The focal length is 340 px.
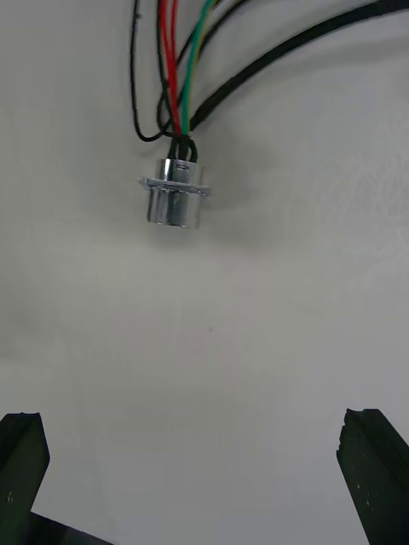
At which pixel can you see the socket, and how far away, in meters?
(176, 197), 0.157 meters

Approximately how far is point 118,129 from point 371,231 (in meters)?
0.135

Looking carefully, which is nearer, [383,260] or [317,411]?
[383,260]

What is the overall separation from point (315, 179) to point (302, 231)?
0.025 metres

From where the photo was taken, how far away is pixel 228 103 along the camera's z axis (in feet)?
0.496

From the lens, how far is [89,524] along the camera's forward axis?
0.348 metres

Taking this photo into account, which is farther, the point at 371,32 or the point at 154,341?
the point at 154,341

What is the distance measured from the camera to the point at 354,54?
13.1 cm

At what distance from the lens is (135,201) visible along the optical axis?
185 mm

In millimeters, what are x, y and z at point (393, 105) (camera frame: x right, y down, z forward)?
(78, -67, 134)

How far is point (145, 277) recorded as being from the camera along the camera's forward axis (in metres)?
0.203

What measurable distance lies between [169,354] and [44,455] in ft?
0.397

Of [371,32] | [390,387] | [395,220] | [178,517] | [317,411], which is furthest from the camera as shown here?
[178,517]

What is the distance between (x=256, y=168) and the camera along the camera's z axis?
0.521 feet

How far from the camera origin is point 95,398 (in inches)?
10.31

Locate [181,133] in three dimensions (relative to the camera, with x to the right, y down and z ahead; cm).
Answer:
(-1.0, -6.6, 15.9)

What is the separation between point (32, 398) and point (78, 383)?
6.1 cm

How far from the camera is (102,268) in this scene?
209mm
